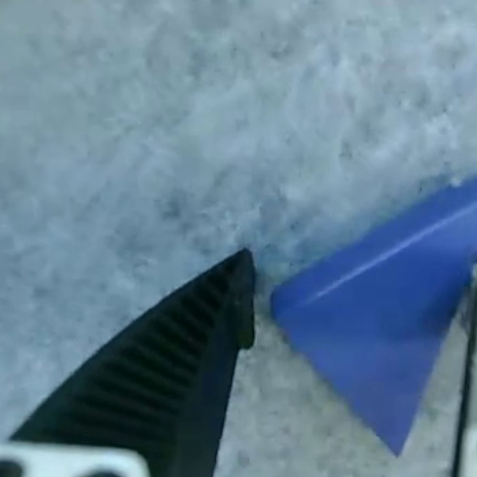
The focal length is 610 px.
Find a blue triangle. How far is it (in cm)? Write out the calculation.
Location: (368, 313)
Edges: (316, 265), (451, 318)
Apparent span = √((451 - 316)² + (318 - 265)²) = 145 px
Physical span ≈ 3.0 cm
Distance from the camera = focal length · physical span / apparent span = 610 · 3.0 / 145 = 12.6 cm
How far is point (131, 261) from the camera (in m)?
0.12
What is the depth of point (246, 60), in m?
0.10
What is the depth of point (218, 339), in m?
0.11
